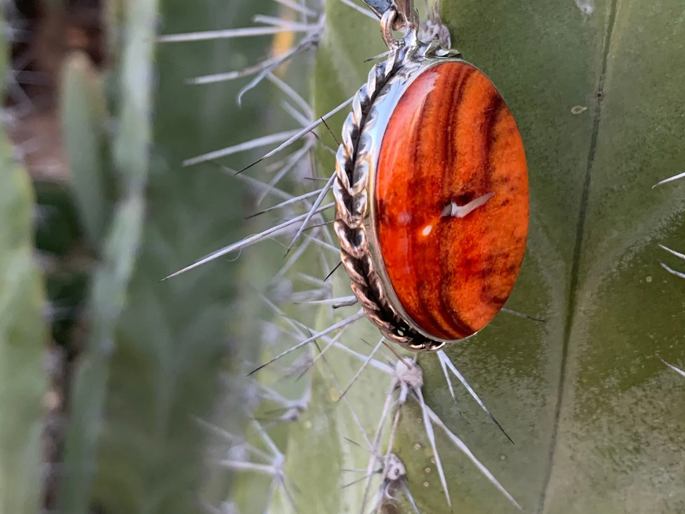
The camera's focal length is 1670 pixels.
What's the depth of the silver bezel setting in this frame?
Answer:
Maybe 0.167 m.
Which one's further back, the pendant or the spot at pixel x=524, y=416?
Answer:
The spot at pixel x=524, y=416, it's more distant.
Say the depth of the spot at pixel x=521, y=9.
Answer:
The camera is 0.185 m from the spot at pixel x=521, y=9.
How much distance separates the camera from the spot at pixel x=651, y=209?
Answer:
About 0.189 m.
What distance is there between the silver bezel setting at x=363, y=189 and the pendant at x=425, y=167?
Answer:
They're about 0.007 m apart.
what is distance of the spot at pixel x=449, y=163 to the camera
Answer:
Depth: 0.169 m.
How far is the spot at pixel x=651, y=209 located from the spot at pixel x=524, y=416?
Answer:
I'd say 0.030 m.
